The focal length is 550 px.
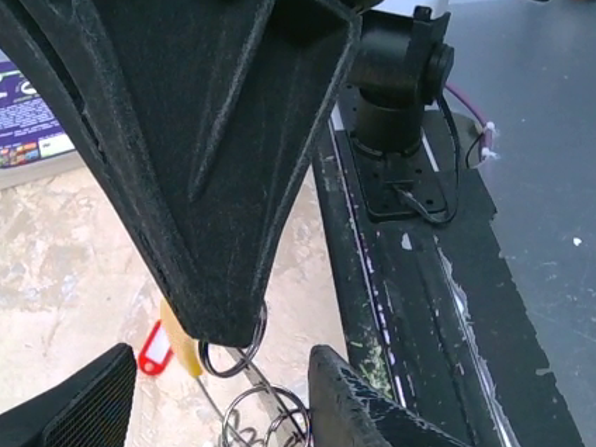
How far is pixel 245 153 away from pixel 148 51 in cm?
3.0

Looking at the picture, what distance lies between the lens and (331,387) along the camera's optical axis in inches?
4.51

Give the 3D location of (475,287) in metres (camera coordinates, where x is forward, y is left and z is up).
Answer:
(0.446, -0.141, -0.052)

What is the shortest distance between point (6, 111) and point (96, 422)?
571mm

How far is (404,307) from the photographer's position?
439mm

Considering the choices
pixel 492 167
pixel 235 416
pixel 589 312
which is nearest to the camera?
pixel 235 416

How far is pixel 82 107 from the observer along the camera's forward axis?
11.1 centimetres

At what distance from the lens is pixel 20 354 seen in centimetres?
40.6

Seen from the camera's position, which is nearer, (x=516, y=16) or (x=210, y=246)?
(x=210, y=246)

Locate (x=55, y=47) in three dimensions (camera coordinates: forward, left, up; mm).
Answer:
(103, 46, 33)

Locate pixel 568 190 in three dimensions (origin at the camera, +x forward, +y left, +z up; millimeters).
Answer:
(517, -244, 29)

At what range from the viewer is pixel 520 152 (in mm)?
551

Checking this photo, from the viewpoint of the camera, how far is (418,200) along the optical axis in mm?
503

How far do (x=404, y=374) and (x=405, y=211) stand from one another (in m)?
0.155

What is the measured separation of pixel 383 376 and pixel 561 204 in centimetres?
23.7

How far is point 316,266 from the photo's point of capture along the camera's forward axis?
18.43 inches

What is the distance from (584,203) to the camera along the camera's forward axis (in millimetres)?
507

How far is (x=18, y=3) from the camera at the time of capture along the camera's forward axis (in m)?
0.104

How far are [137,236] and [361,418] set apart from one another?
0.204 ft

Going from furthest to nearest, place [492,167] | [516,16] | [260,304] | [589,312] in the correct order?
[516,16] > [492,167] > [589,312] > [260,304]

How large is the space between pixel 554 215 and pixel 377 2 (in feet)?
1.398

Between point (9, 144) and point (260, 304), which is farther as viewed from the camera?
point (9, 144)

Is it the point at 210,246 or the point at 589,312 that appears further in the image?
the point at 589,312
